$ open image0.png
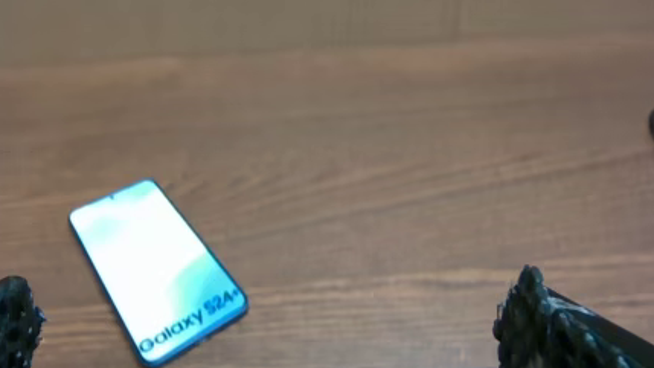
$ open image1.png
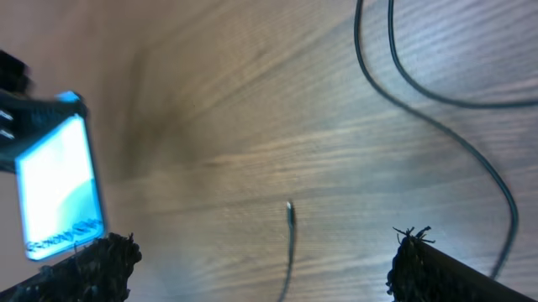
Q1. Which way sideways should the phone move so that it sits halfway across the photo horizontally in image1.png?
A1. Right

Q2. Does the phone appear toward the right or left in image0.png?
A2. Left

